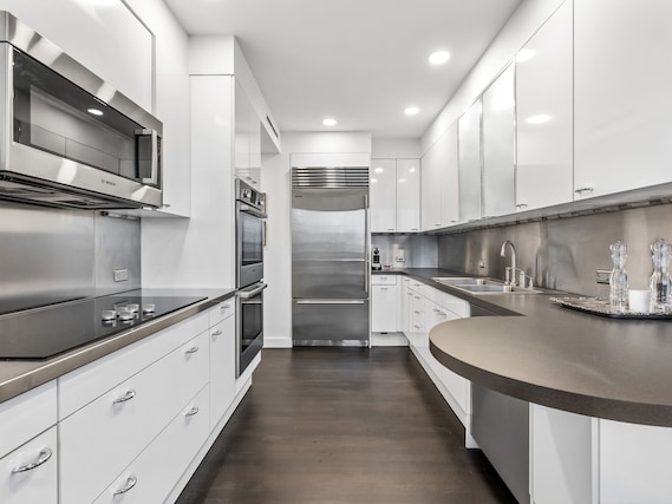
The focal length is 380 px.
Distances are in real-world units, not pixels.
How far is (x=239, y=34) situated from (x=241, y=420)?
8.66 ft

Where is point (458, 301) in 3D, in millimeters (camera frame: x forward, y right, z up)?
(2357, 766, -310)

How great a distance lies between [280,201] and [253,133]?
1.63 meters

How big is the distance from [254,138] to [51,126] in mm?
1978

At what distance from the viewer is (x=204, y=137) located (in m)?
2.51

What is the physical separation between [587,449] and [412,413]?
1.82 metres

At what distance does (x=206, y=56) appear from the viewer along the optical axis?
2.52 meters

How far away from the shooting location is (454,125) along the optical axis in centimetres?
347

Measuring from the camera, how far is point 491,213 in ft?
8.65

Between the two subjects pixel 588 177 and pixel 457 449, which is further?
pixel 457 449

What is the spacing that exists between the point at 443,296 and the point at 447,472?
1.13 m

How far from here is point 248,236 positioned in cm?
281

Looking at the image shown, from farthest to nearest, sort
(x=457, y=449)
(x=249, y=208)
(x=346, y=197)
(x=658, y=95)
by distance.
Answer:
(x=346, y=197) → (x=249, y=208) → (x=457, y=449) → (x=658, y=95)

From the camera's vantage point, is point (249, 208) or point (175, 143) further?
point (249, 208)

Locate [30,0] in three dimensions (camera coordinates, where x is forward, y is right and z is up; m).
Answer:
(1.20, -0.99, 0.81)

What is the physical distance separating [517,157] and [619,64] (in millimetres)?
836

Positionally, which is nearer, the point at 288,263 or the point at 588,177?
the point at 588,177

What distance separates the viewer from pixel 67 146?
4.20ft

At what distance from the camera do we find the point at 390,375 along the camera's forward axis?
11.6 ft

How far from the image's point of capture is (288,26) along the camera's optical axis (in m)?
2.44

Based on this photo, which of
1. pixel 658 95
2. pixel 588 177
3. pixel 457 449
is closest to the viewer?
pixel 658 95

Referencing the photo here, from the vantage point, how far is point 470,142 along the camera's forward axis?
303 centimetres

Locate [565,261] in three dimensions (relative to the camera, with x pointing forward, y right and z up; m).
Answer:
(2.32, 1.40, -0.06)
